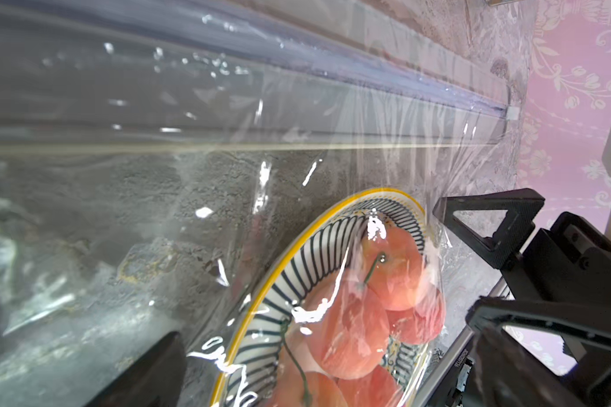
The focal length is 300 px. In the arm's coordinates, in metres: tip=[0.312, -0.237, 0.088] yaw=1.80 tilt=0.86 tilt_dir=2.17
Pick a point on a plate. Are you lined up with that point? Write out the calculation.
Plate: at (313, 257)
Spot straight below the gripper: (218, 264)
Gap right in the image ≈ 0.048 m
Gap up in the image ≈ -0.008 m, ignoring height (the point only appears above the landing spot because of the viewpoint)
Image right, in the arm's axes = (cos(yaw), sin(yaw)) = (cos(1.80), sin(1.80)) = (-0.227, 0.974)
Image up, in the arm's axes = (-sin(yaw), cos(yaw)) = (-0.974, -0.227)
Move = gap right × image right + gap up × image up = 0.048 × (-0.227, 0.974) + (-0.008) × (-0.974, -0.227) = (-0.003, 0.049) m
Target = tip + move = (0.312, -0.237) + (-0.003, 0.049) = (0.309, -0.188) m
Length of the move = √((-0.003)² + 0.049²) = 0.049 m
Lined up (within 0.02 m)? 0.049 ≥ 0.02, so no
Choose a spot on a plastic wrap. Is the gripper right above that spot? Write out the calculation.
Plastic wrap: at (177, 162)
Spot straight below the gripper: (218, 264)
Gap right in the image ≈ -0.014 m
Gap up in the image ≈ 0.050 m
Image right, in the arm's axes = (cos(yaw), sin(yaw)) = (cos(1.80), sin(1.80)) = (-0.227, 0.974)
Image up, in the arm's axes = (-sin(yaw), cos(yaw)) = (-0.974, -0.227)
Move = gap right × image right + gap up × image up = -0.014 × (-0.227, 0.974) + 0.050 × (-0.974, -0.227) = (-0.046, -0.025) m
Target = tip + move = (0.312, -0.237) + (-0.046, -0.025) = (0.266, -0.262) m
Length of the move = √((-0.046)² + (-0.025)²) = 0.052 m
Lined up (within 0.02 m)? 0.052 ≥ 0.02, so no
